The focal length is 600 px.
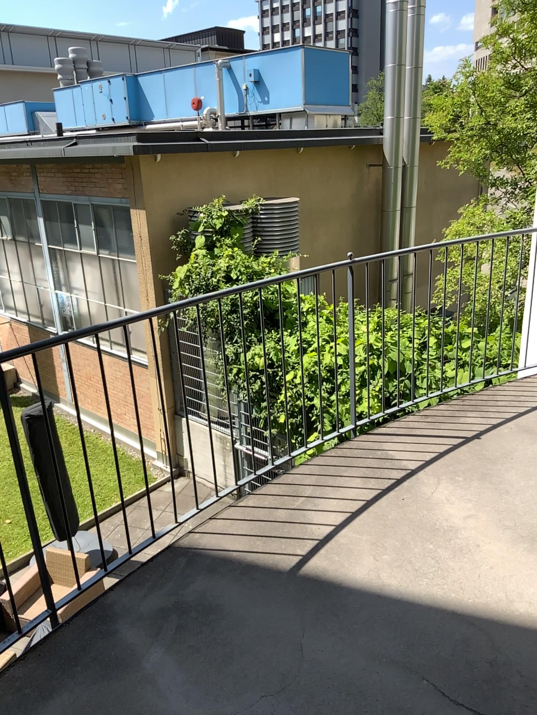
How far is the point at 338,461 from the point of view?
124 inches

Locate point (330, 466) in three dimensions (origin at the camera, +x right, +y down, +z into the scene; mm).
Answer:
(327, 610, 3107)

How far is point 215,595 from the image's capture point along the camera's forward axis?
224 centimetres

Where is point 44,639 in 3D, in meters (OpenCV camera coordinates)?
(-0.77, 1.01, 2.06)

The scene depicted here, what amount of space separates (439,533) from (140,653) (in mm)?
1300

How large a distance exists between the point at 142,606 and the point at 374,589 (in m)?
0.87

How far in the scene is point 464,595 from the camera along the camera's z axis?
219cm

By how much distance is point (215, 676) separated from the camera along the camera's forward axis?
1900 millimetres

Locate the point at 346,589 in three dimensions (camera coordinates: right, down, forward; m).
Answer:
(0.30, 0.90, 2.25)

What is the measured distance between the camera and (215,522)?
106 inches

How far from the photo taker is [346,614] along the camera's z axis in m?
2.12

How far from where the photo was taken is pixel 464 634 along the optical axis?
2.02 metres

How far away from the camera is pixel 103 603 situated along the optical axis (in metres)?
2.22

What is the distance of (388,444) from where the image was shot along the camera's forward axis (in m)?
3.30

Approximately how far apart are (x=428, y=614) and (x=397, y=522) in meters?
0.55
